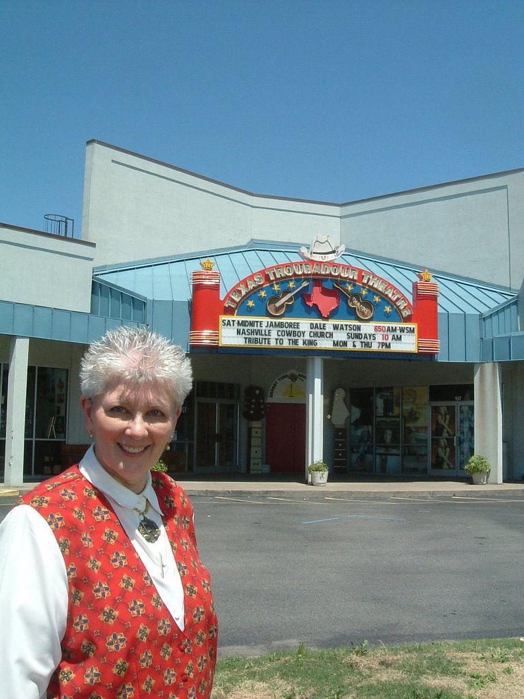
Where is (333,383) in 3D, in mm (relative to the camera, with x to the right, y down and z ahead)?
(2739, 1311, 29781)

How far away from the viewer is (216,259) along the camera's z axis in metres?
30.5

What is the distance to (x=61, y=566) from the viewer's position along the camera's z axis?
96.2 inches

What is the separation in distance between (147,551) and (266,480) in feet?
73.5

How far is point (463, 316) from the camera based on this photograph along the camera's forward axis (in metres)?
24.8

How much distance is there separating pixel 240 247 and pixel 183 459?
35.4ft

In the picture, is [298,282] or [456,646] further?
[298,282]

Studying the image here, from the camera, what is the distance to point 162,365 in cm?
289

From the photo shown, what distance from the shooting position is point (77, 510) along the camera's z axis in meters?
2.58

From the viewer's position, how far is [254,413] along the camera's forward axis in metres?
28.3

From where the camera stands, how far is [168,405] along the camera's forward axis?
293 centimetres

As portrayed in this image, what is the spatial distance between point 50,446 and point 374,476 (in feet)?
37.0

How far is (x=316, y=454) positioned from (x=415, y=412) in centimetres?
659

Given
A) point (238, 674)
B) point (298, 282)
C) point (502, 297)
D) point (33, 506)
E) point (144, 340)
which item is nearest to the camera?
point (33, 506)

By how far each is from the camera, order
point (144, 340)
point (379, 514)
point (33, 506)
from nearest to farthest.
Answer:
point (33, 506)
point (144, 340)
point (379, 514)

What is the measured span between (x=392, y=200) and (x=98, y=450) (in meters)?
32.2

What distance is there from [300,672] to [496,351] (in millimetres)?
20275

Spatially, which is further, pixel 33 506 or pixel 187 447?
pixel 187 447

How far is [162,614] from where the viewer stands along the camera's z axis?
2.65 metres

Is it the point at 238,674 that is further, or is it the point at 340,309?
the point at 340,309

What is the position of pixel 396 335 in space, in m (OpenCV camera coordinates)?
(4.02, -0.42, 23.44)

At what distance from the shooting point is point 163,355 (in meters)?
2.92

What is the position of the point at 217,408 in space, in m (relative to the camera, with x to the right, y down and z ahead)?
(-1.58, 2.12, 28.11)
